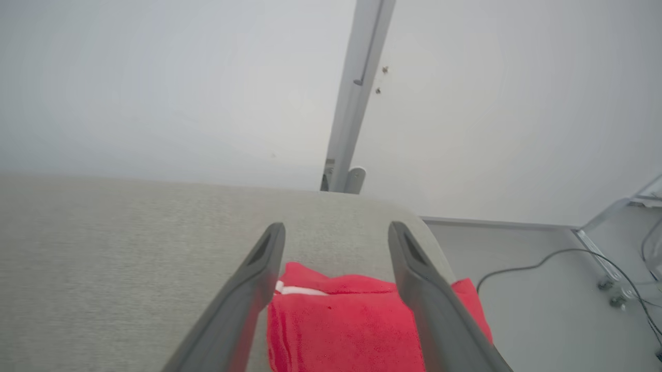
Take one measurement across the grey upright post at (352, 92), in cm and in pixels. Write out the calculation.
Actual size ~ 6.7 cm
Edge pixels: (338, 89), (369, 97)
Size in pixels = sqrt((369 - 338)**2 + (97 - 89)**2) = 32 px
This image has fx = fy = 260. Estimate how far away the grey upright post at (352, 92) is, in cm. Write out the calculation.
Distance from the camera = focal length * actual size / size in pixels = 260 * 6.7 / 32 = 54.4 cm
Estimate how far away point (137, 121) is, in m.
0.431
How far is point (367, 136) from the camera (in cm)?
59.5
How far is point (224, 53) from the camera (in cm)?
39.2
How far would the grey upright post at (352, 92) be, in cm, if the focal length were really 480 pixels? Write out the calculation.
Distance from the camera = focal length * actual size / size in pixels = 480 * 6.7 / 32 = 100.5 cm
